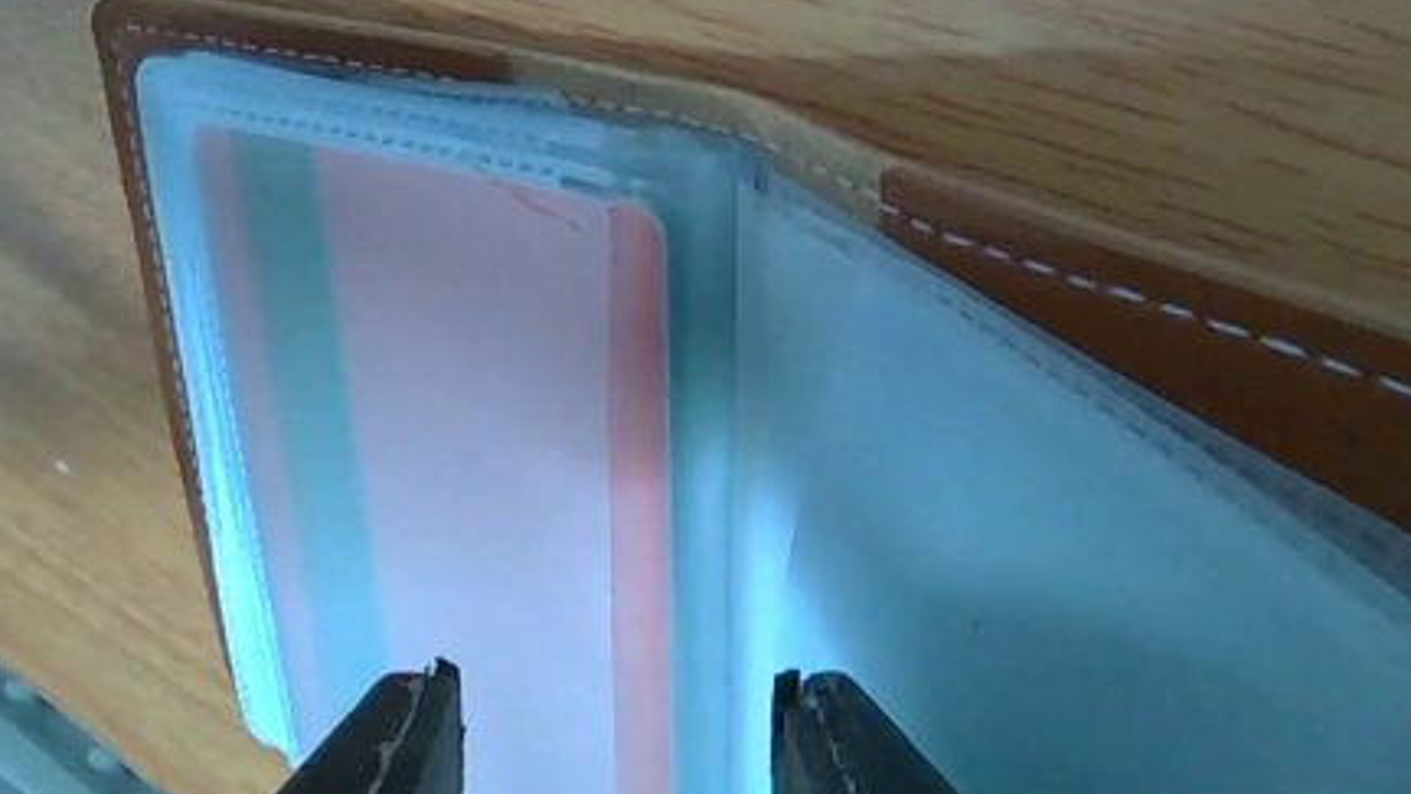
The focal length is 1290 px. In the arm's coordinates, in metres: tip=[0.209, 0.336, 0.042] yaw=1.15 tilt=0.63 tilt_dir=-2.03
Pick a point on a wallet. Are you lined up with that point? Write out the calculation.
Wallet: pixel (628, 393)
Where the gripper would land if lowered vertically: (765, 590)
Offset right in the image: about -0.012 m
Offset up in the image: about 0.017 m
Image right, in the arm's axes = (cos(yaw), sin(yaw)) = (cos(1.15), sin(1.15)) = (0.408, 0.913)
Image up, in the arm's axes = (-sin(yaw), cos(yaw)) = (-0.913, 0.408)
Move = offset right * image right + offset up * image up = -0.012 * (0.408, 0.913) + 0.017 * (-0.913, 0.408) = (-0.020, -0.004) m
Target = tip + move = (0.209, 0.336) + (-0.020, -0.004) = (0.189, 0.332) m
Length of the move = sqrt((-0.020)^2 + (-0.004)^2) = 0.02040 m
Lined up (within 0.02 m)? 0.02040 >= 0.02, so no
